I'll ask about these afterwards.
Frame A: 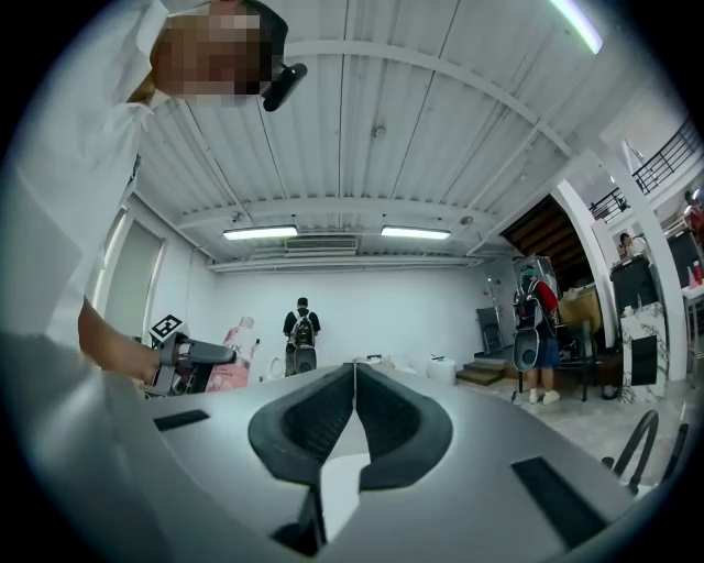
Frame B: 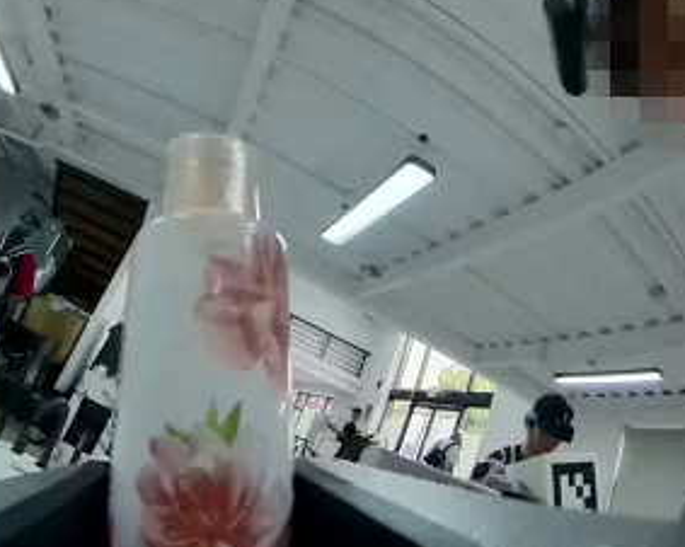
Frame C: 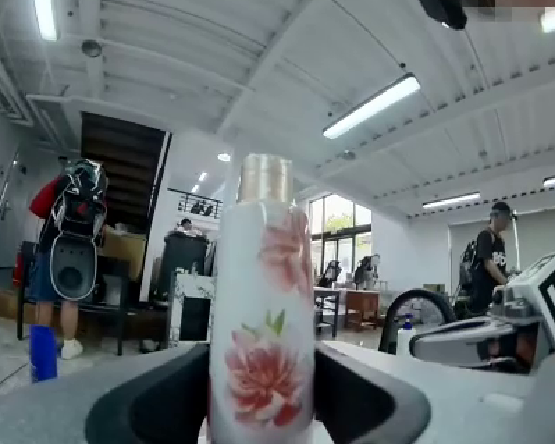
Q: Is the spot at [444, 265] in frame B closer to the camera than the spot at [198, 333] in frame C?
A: no
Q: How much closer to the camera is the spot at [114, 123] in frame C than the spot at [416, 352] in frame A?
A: 0.78 metres
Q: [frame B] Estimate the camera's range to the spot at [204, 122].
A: 2.64 metres
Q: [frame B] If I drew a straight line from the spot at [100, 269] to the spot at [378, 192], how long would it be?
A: 4.23 metres
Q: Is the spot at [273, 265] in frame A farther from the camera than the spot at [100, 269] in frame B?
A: no
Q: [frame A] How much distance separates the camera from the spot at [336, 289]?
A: 3.49 metres
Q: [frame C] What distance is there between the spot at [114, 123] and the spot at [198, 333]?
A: 3.11 metres
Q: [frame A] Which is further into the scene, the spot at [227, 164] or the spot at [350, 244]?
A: the spot at [350, 244]
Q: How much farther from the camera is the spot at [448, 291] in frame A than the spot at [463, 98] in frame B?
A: 1.76 metres
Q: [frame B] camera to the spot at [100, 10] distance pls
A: 1.74 metres
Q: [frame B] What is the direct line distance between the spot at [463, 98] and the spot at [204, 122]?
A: 1.87 metres
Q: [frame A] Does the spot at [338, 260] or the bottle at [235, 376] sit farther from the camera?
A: the spot at [338, 260]
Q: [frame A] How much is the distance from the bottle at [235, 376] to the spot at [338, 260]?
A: 3.01 metres
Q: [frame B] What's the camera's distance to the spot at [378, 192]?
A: 2.40 metres
